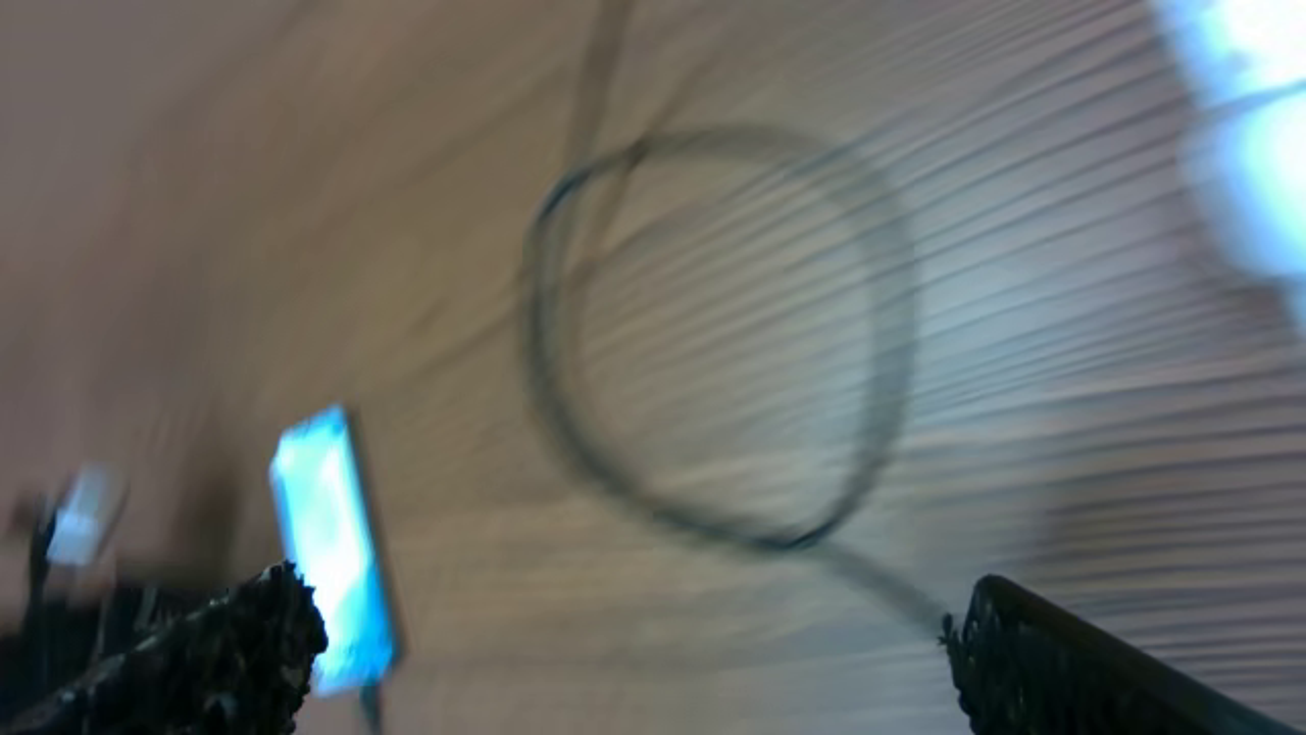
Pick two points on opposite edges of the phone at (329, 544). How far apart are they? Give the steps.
Actual size ≈ 16.8 cm
Edge pixels: (303, 421), (360, 685)
Size in pixels = √((360 - 303)² + (685 - 421)²) = 270 px
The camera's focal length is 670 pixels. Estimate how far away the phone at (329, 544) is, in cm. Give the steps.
Depth = focal length × actual size / size in pixels = 670 × 16.8 / 270 = 41.7 cm
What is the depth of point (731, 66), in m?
0.30
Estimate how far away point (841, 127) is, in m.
0.27
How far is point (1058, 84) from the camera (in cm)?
23.6
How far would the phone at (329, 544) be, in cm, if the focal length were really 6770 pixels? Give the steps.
Depth = focal length × actual size / size in pixels = 6770 × 16.8 / 270 = 421.2 cm
